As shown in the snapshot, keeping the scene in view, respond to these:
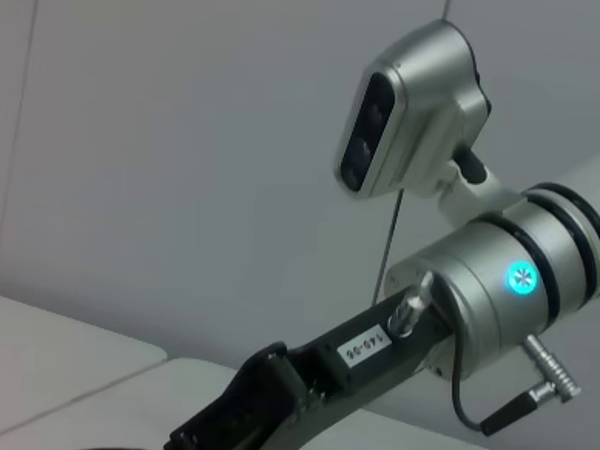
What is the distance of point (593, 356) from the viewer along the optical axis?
2.575 feet

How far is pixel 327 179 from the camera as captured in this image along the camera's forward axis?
0.84 metres

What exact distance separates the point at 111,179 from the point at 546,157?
1.302 feet

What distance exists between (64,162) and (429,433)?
1.395 feet

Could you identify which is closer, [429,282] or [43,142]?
[429,282]

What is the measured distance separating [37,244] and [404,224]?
0.36 m

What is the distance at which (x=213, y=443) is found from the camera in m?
0.39

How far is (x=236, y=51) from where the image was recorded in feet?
2.79

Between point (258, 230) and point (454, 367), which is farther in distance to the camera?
point (258, 230)

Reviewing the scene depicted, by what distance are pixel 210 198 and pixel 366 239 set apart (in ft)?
0.49

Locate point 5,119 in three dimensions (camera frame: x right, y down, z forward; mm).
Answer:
(-282, -101, 914)

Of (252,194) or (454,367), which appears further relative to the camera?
(252,194)

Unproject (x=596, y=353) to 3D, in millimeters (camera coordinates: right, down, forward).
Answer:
(248, 108, 784)

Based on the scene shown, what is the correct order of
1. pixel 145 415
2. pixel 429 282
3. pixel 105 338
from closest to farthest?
pixel 429 282 < pixel 145 415 < pixel 105 338

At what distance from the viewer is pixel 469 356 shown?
0.42 m

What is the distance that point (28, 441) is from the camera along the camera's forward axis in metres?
0.61

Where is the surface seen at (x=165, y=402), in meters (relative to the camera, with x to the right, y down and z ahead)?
(-0.105, 0.140, 0.731)

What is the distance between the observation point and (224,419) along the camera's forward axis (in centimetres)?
39.2

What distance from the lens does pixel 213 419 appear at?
39.3 cm

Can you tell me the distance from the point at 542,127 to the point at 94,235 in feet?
1.39

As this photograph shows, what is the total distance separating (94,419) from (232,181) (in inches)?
10.95

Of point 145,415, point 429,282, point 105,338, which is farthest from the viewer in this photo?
point 105,338

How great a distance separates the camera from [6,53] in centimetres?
90.7
